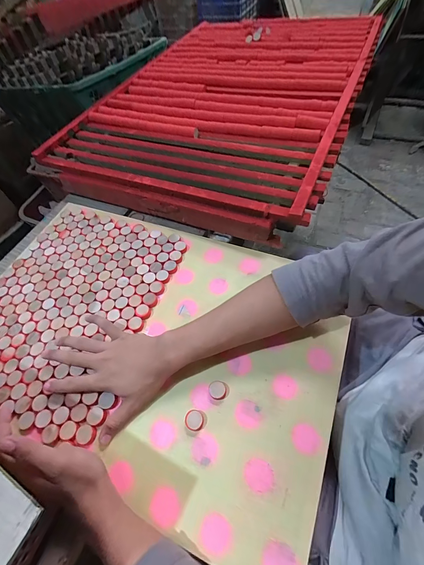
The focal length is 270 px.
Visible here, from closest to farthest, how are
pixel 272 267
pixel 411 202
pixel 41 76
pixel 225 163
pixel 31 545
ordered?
pixel 31 545, pixel 272 267, pixel 225 163, pixel 41 76, pixel 411 202

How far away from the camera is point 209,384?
36.9 centimetres

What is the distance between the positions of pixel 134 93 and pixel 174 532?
90.5 cm

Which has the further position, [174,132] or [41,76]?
[41,76]

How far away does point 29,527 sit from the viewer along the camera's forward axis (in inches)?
6.59

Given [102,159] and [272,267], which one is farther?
[102,159]

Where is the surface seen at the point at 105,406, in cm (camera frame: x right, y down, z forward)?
(-14.1, 16.5, 36.4)

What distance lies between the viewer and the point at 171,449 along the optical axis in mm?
337

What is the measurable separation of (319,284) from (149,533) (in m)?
0.31

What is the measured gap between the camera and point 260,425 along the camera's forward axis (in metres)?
0.34

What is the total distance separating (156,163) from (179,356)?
0.42 metres

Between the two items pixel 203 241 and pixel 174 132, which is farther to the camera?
pixel 174 132

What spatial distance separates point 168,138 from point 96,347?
48.0cm

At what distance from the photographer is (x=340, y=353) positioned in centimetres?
38.2

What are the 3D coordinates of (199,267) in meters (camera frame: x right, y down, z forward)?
(-0.022, -0.026, 0.478)

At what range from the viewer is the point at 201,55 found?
0.79 metres

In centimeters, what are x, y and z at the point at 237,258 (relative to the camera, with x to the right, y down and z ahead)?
(4.4, -4.3, 48.4)

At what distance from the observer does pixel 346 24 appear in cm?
84.1

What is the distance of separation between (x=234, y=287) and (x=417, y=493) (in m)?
0.32

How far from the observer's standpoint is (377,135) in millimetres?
1786

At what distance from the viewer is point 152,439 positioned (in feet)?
1.13

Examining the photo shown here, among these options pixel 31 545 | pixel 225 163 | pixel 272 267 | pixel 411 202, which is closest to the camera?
pixel 31 545

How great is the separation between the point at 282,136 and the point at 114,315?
1.578ft
